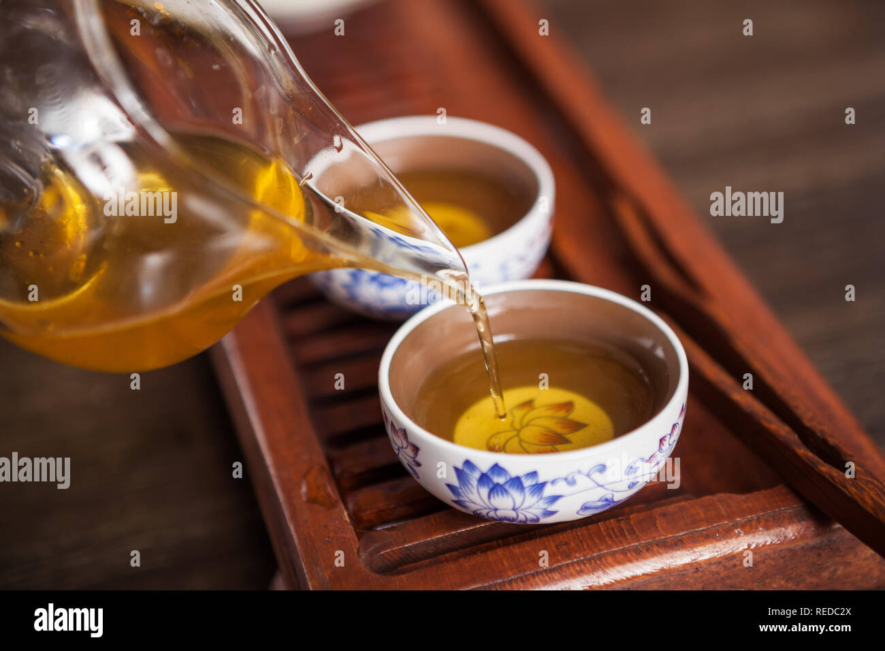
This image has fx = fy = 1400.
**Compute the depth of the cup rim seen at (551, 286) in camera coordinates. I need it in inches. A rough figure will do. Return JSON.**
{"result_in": 13}

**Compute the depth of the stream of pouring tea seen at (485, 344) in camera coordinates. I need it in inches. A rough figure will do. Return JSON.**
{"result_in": 12}

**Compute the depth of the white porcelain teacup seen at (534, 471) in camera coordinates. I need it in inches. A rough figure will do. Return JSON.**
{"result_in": 11}

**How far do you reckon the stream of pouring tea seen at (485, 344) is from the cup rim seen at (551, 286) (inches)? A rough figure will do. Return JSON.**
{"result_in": 1}

